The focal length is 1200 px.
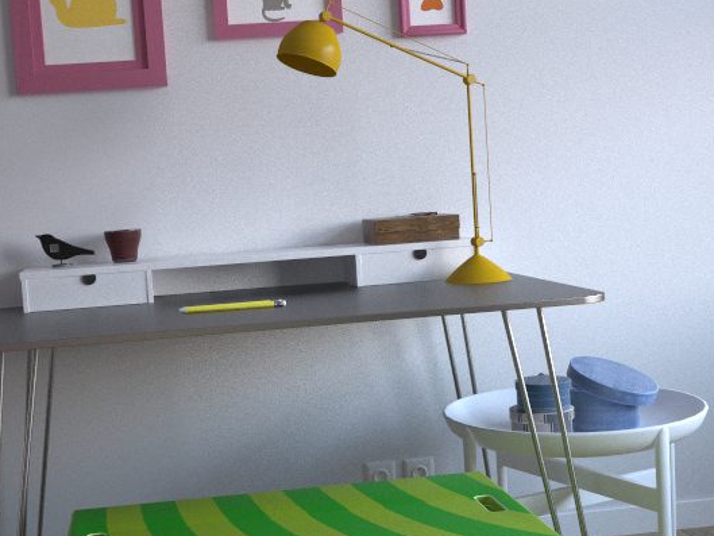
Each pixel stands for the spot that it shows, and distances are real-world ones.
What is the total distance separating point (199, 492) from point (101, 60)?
1.14m

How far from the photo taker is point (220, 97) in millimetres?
3048

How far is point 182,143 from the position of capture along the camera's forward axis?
3.04 m

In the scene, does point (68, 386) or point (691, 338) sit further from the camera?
point (691, 338)

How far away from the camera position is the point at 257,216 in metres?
3.08

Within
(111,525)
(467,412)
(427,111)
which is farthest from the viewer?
(427,111)

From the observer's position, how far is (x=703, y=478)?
335cm

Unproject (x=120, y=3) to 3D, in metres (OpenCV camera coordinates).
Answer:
(-0.59, -0.66, 2.98)

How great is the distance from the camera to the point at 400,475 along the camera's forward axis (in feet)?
10.5

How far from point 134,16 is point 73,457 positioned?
1132mm

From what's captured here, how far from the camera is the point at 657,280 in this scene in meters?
3.29

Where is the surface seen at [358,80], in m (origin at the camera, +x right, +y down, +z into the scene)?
(0.00, -0.48, 3.11)

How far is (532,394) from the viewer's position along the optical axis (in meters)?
2.66

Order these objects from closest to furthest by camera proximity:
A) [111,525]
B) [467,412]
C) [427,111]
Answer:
[111,525], [467,412], [427,111]

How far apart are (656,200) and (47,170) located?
5.28ft

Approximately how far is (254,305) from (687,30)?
1479mm

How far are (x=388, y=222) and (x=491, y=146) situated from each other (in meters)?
0.41

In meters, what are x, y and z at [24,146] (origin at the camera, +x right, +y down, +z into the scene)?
(-0.84, -0.31, 2.97)

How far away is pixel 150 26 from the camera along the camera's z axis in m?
2.98

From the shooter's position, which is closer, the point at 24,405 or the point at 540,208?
the point at 24,405

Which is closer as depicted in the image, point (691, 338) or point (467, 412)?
point (467, 412)

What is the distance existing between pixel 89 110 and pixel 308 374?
2.90 ft

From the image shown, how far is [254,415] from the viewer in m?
3.11
